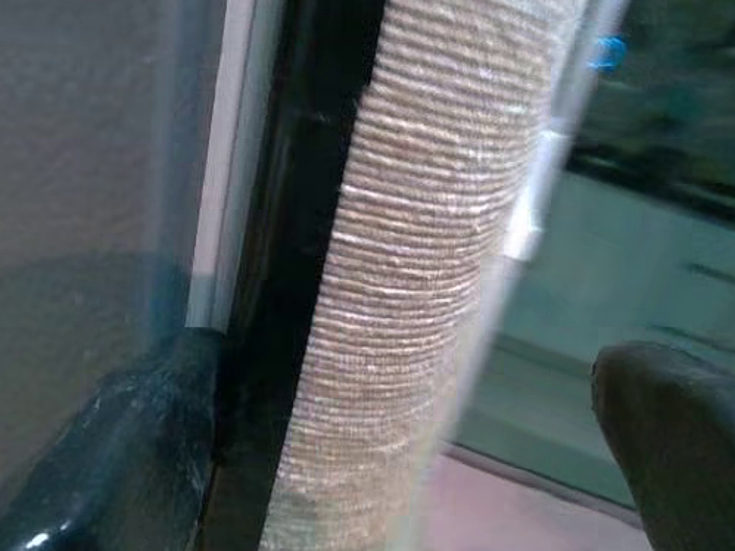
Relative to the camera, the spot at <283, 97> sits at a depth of 75 mm.
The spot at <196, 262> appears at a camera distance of 90 mm.
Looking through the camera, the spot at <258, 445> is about 92 mm away.
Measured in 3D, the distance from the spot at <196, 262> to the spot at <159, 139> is 19 mm.
